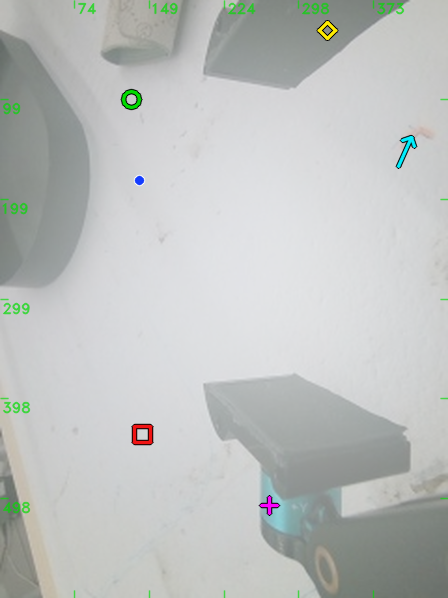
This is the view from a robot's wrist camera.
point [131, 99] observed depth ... 26 cm.
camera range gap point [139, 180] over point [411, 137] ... 11 cm.
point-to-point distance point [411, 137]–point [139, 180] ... 16 cm.
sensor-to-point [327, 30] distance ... 8 cm.
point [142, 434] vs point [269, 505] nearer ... Point [269, 505].
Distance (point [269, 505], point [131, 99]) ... 25 cm.
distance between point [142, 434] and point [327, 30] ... 22 cm.
